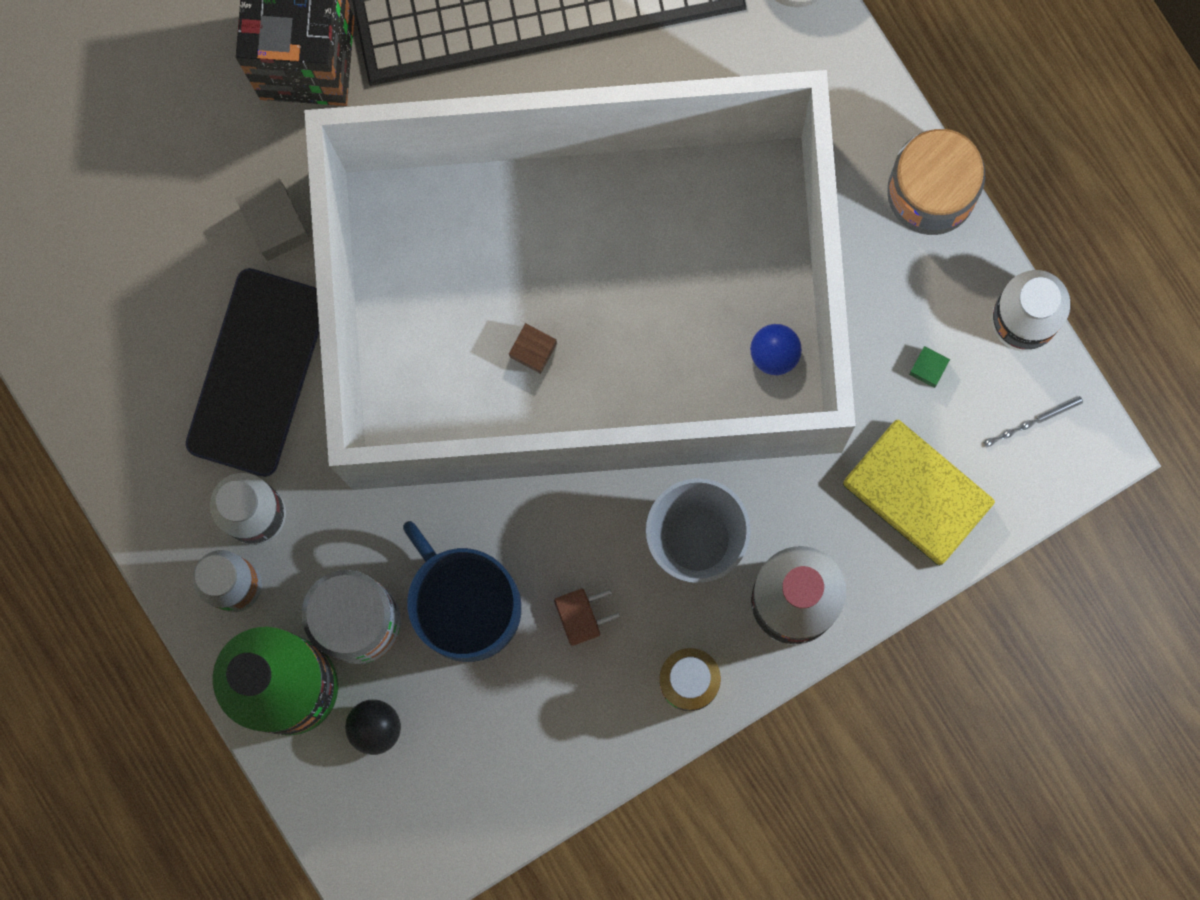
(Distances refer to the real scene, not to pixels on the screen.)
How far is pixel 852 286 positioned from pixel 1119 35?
2.511 feet

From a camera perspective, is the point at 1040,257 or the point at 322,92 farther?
the point at 1040,257

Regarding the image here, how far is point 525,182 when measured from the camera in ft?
9.983

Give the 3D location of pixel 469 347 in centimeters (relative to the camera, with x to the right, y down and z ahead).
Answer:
(-10.1, -8.0, 303.2)

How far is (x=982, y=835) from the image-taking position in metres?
3.624

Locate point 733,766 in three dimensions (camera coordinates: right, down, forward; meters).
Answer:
(0.124, 0.295, 3.634)

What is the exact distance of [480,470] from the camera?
115.66 inches

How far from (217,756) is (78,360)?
2.304ft

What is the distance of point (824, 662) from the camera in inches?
118.44

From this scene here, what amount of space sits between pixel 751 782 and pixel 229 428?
31.97 inches

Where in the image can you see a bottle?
(227,581)

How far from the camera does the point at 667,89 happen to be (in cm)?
282.8

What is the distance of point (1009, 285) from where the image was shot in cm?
293.9

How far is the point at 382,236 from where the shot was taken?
304.1 cm

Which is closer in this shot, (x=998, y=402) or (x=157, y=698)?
(x=998, y=402)

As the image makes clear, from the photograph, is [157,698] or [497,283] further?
[157,698]

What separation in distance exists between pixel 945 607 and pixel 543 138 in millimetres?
867

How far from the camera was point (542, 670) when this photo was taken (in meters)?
3.012
